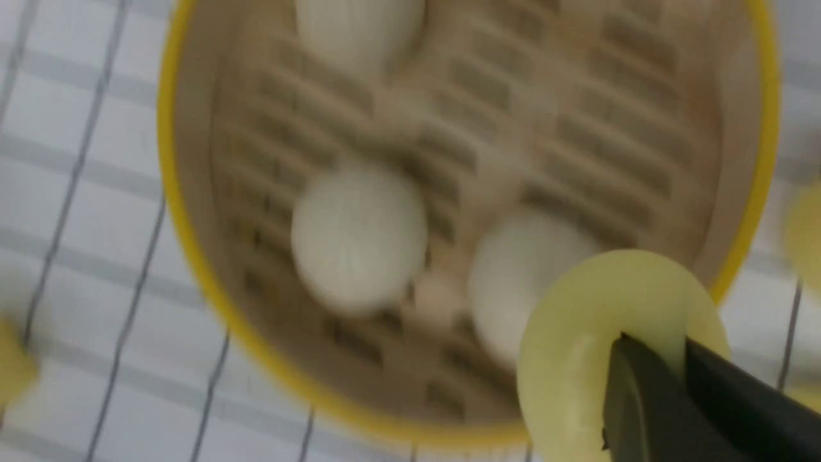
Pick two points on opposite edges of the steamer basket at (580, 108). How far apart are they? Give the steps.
Actual span ~ 21.4 cm
Edges: (175, 223), (756, 223)
Span in pixels = 756 - 175 = 581 px
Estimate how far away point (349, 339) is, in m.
0.246
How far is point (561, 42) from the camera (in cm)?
25.0
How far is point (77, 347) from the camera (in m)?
0.303
